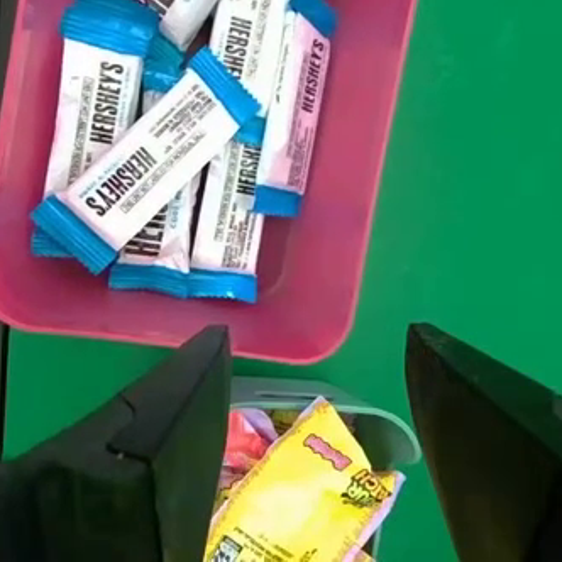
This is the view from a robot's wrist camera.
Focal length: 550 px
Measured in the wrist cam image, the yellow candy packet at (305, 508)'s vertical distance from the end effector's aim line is 0.110 metres down.
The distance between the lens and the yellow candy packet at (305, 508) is 0.211 metres.
